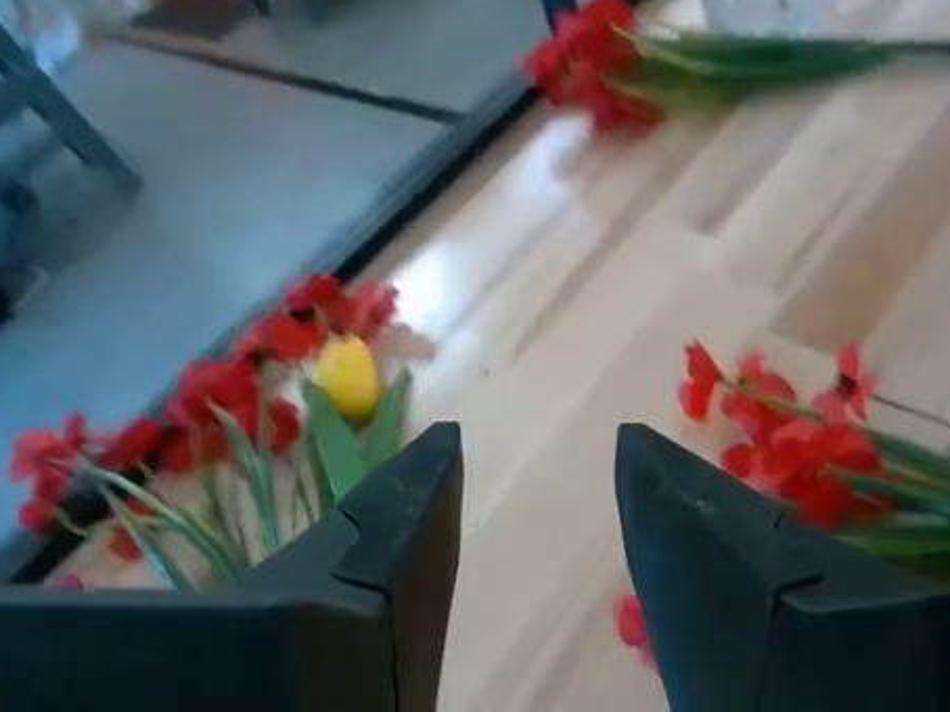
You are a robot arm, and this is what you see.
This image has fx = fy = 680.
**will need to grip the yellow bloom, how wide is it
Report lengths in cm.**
Somewhere near 4.2 centimetres.

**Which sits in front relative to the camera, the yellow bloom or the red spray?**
That would be the red spray.

